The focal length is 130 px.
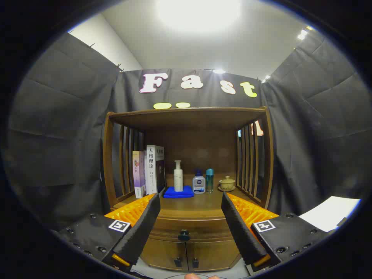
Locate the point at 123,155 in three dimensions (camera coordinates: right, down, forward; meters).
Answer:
(-0.255, 0.074, 0.469)

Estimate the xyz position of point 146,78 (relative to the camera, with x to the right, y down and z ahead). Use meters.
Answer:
(-0.401, -0.689, 1.082)

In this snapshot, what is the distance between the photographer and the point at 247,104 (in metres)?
1.036

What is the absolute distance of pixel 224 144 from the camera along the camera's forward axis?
2.017 feet

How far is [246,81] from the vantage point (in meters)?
1.118

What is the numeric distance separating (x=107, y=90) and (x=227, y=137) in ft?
3.746

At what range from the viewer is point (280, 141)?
0.891m

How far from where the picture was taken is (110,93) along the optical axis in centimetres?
98.5

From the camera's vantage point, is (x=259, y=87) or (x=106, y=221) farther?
(x=259, y=87)

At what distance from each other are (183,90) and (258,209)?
1122 mm

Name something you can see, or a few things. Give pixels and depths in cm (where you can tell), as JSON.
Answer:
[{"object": "bench", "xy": [195, 207], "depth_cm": 31.7}, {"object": "lidded cup", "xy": [227, 183], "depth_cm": 48.5}, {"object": "folded blue cloth", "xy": [173, 194], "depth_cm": 42.2}, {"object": "small white bottle", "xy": [199, 183], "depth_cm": 48.1}, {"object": "white pump bottle", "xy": [178, 176], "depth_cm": 50.0}, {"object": "wooden cabinet", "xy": [265, 155]}]

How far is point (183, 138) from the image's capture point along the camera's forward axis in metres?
0.637

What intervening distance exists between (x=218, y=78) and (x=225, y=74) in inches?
5.06

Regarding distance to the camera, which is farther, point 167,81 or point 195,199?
point 167,81

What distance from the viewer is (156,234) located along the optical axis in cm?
26.8

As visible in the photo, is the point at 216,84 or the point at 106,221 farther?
the point at 216,84

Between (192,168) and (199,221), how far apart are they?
360mm

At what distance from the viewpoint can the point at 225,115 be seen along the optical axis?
15.36 inches
